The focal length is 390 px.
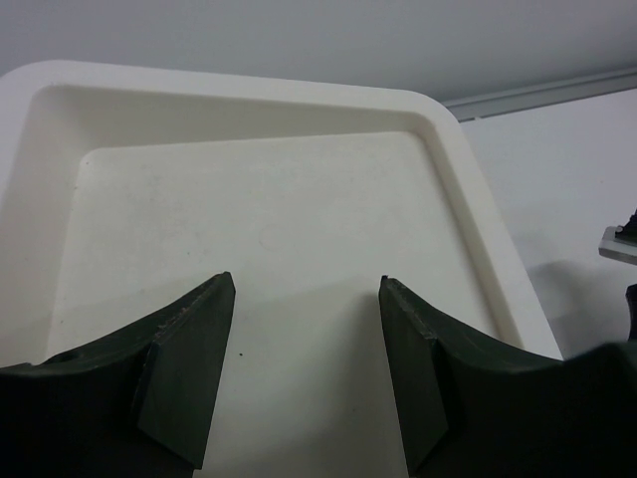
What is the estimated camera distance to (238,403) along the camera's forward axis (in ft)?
0.448

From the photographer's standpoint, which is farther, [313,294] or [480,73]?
[480,73]

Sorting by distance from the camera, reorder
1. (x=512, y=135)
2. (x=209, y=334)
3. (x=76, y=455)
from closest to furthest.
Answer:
(x=76, y=455)
(x=209, y=334)
(x=512, y=135)

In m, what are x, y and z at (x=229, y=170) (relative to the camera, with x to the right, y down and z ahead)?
(-0.043, -0.032, 0.182)

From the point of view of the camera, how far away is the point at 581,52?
22.35 inches

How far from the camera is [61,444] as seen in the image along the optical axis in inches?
2.24

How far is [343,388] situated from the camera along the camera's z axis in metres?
0.150

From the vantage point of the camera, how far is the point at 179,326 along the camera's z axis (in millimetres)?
97

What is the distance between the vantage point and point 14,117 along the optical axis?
140 mm

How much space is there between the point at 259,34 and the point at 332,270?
33.2 centimetres

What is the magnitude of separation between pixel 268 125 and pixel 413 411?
140 mm

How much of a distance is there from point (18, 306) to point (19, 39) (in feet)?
1.090

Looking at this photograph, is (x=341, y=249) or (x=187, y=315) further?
(x=341, y=249)

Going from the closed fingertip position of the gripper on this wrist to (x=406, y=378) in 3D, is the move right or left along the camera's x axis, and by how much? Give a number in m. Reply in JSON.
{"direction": "right", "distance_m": 0.031}

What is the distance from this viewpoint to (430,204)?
192mm

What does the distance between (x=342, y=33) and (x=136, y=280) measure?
15.02 inches

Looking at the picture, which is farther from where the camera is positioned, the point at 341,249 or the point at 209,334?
the point at 341,249

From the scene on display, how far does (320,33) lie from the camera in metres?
0.419

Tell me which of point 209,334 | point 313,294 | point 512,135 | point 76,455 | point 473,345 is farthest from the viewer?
point 512,135

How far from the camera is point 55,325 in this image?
0.136 m

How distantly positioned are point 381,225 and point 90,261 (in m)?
0.122

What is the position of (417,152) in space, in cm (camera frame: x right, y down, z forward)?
(5.0, -4.6, 20.5)

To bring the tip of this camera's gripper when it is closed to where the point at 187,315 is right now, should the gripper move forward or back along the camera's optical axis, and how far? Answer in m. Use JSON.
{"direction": "back", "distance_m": 0.045}

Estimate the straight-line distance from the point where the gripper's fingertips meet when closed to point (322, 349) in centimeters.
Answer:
2.5

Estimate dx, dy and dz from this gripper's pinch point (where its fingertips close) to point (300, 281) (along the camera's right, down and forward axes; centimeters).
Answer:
(-0.2, -0.1, 1.1)

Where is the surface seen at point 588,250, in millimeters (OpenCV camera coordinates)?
(282, 12, 409)

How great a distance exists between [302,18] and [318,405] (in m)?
0.384
